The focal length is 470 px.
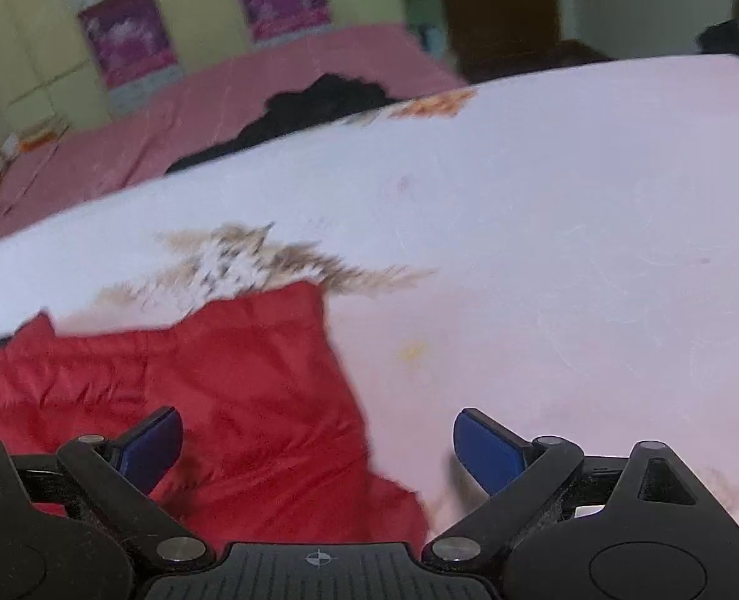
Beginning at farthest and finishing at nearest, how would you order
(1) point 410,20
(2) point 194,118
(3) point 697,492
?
(1) point 410,20, (2) point 194,118, (3) point 697,492

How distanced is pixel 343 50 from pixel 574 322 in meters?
1.436

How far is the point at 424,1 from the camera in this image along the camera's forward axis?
219.8 centimetres

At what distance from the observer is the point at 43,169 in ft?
4.468

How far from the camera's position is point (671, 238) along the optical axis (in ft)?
0.823

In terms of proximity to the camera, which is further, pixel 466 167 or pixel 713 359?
pixel 466 167

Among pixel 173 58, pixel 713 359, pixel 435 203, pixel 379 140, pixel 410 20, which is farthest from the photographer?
pixel 410 20

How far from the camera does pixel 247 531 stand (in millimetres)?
127

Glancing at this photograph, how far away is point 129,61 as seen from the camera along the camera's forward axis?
1798 millimetres

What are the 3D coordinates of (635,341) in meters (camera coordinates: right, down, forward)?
(0.134, 0.020, 0.209)

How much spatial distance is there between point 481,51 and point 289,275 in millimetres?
2758

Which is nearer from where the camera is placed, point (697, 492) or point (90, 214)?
point (697, 492)

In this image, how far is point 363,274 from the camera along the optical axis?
272 millimetres

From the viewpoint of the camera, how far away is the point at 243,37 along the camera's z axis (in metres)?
1.877

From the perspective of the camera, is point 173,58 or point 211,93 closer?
point 211,93

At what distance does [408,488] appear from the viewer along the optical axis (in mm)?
180

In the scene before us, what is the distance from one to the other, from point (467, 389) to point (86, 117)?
7.942ft

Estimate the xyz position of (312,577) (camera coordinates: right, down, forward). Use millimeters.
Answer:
(-7, 37, 54)

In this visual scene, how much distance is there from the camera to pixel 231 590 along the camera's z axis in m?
0.050

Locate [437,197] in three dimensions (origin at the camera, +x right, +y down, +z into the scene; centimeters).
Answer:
(4.7, -7.0, 31.3)

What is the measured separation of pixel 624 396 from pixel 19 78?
258.5cm

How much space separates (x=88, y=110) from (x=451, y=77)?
181.6cm

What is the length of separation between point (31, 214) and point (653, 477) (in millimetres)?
1500
